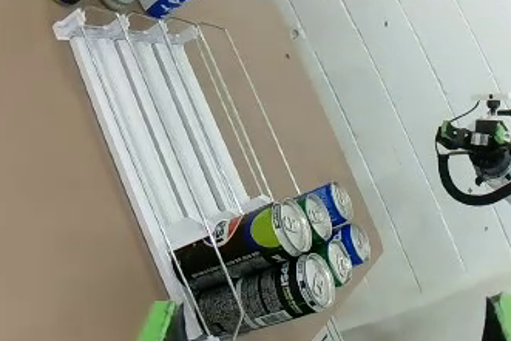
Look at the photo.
<question>What length does the dark-labelled can seen at 295,289 have?
A) 13.1 cm
B) 6.9 cm</question>
<answer>A</answer>
<question>distance from camera to the rack seen at 138,65?
A) 65.7 cm
B) 32.9 cm</question>
<answer>A</answer>
